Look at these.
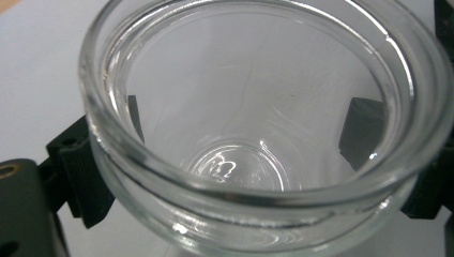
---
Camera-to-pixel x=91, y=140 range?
Roughly 7.6cm.
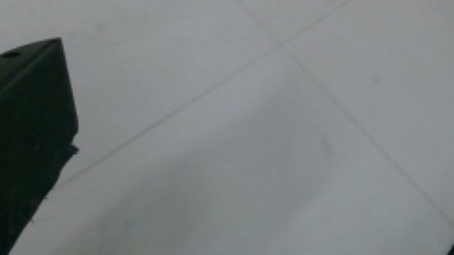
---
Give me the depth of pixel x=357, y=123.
Estimated at 17.1cm.
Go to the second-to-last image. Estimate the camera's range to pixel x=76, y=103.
21.7cm.
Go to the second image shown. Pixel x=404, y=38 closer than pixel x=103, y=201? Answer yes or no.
No
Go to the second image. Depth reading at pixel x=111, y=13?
I'd say 17.4cm.
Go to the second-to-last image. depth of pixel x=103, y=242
Looks like 16.2cm.
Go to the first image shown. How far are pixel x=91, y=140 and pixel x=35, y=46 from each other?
They're about 25.5cm apart.
